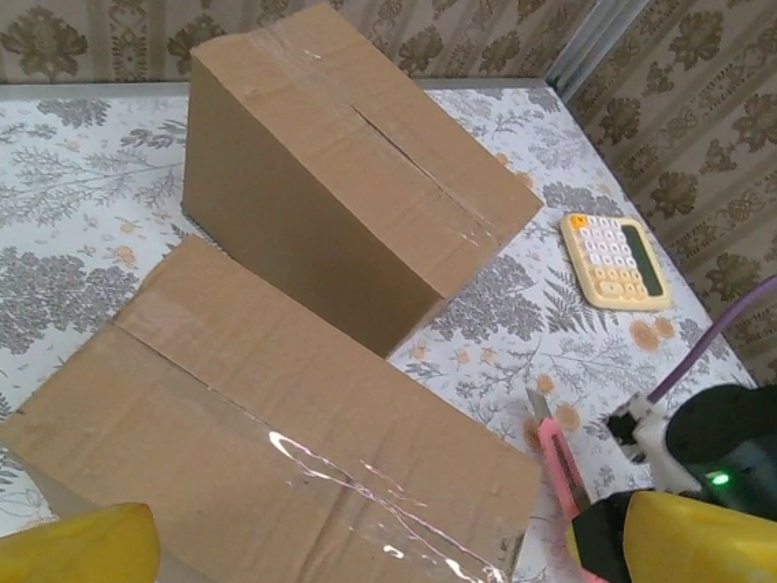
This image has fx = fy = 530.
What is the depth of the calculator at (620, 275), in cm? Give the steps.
Physical size ≈ 12.6 cm
Opposite edges: (599, 216), (633, 310)
Apparent size = √((633 − 599)² + (310 − 216)²) = 100 px
Depth = focal length × physical size / apparent size = 530 × 12.6 / 100 = 66.8 cm
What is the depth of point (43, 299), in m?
0.40
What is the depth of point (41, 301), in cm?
40.0
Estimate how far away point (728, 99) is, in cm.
66.8
